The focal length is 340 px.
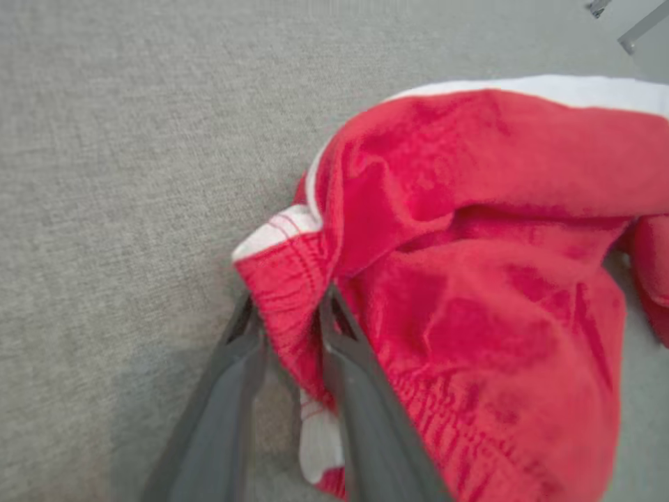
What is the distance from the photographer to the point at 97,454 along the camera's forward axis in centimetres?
7.8

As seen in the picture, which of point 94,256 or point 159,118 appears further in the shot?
point 159,118

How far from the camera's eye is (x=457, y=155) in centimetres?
11.0

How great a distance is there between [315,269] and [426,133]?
57 millimetres

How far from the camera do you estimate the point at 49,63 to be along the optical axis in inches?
4.43

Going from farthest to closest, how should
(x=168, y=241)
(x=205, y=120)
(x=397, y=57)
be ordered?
(x=397, y=57), (x=205, y=120), (x=168, y=241)

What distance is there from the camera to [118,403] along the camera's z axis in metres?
0.08

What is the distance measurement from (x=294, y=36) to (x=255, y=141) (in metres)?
0.07

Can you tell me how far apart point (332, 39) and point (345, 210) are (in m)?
0.13

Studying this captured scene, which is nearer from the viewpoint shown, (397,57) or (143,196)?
(143,196)

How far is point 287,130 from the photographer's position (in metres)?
0.14

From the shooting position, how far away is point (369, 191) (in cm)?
9.7

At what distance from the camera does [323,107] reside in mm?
159

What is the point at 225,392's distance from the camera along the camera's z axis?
0.06m

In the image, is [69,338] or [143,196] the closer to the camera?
[69,338]

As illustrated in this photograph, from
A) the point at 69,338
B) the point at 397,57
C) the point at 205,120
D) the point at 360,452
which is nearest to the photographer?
the point at 360,452

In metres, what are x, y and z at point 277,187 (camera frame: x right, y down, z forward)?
(-0.022, -0.024, 0.131)

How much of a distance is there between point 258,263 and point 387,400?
0.139 ft

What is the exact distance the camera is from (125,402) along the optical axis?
8.5cm

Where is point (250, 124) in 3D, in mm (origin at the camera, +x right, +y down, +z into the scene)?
(-34, -51, 137)

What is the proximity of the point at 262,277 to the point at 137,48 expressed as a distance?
11.7 centimetres

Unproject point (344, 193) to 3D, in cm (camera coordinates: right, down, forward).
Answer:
(0.3, -1.6, 9.7)

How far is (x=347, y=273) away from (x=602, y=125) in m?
0.11
